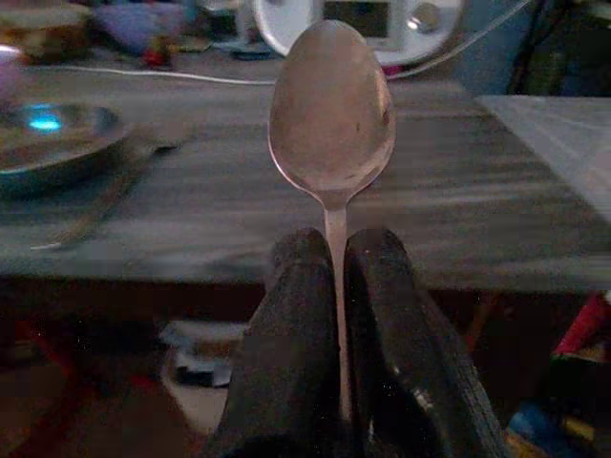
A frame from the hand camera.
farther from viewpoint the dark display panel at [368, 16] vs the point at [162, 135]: The dark display panel at [368, 16].
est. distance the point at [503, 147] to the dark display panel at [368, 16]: 287 mm.
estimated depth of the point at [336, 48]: 127 mm.
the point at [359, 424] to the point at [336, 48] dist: 110 mm.
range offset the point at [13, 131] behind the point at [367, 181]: 201 mm.
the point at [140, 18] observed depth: 602 mm.
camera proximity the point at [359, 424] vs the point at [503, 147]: The point at [359, 424].
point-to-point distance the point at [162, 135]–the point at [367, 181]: 302 mm.
